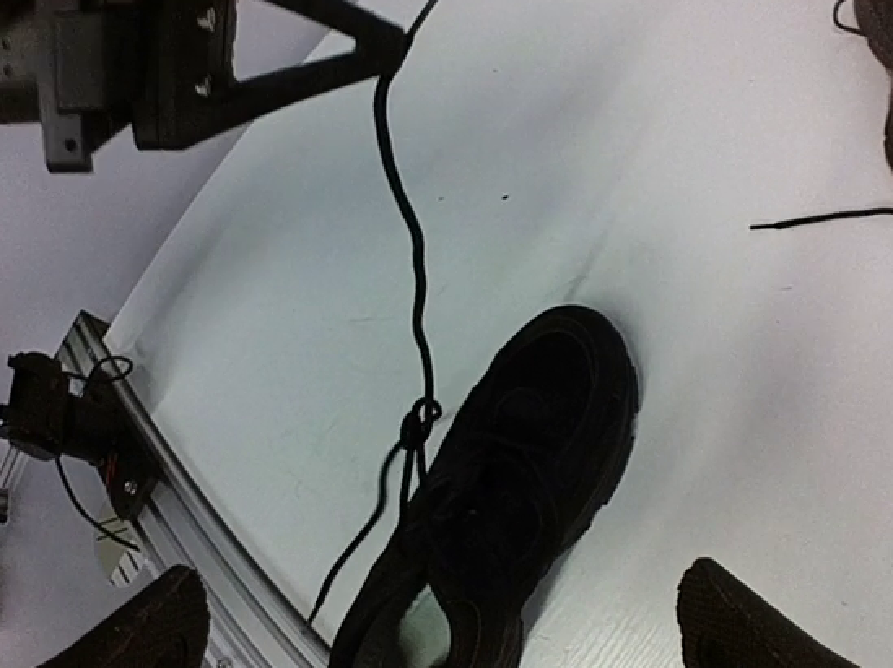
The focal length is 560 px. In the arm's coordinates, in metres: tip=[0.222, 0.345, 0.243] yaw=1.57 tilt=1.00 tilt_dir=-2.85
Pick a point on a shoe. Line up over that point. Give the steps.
Shoe: pixel (532, 454)
Spot straight below the gripper: (623, 577)
Error right in the image ≈ -0.030 m
Error up in the image ≈ 0.066 m
Image right, in the arm's axes = (cos(yaw), sin(yaw)) = (cos(1.57), sin(1.57)) = (0.001, 1.000)
Image up, in the arm's axes = (-sin(yaw), cos(yaw)) = (-1.000, 0.001)
Move = error right * image right + error up * image up = -0.030 * (0.001, 1.000) + 0.066 * (-1.000, 0.001) = (-0.066, -0.030) m
Goal = tip + move = (0.222, 0.345) + (-0.066, -0.030) = (0.156, 0.315) m
Length of the move = sqrt((-0.066)^2 + (-0.030)^2) = 0.072 m
Lined up before moving (within 0.02 m)? 0.072 >= 0.02, so no
